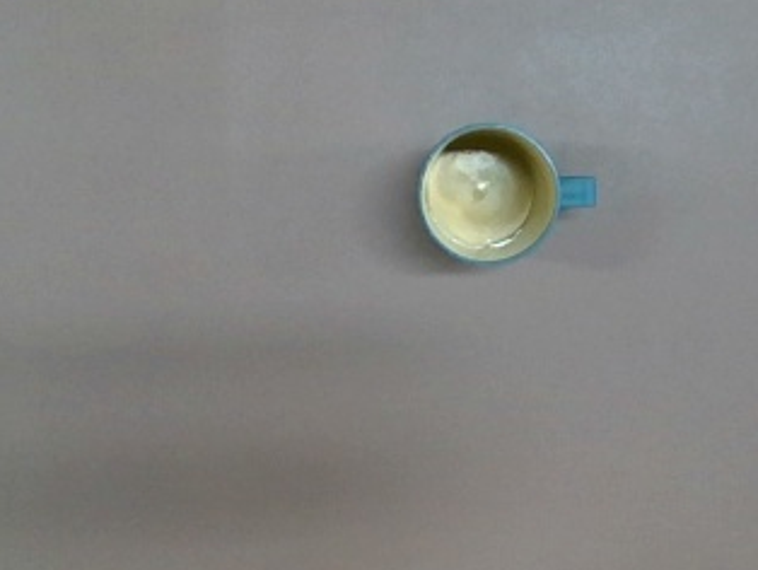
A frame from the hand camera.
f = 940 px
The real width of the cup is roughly 91 millimeters.
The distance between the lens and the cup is 628 millimeters.
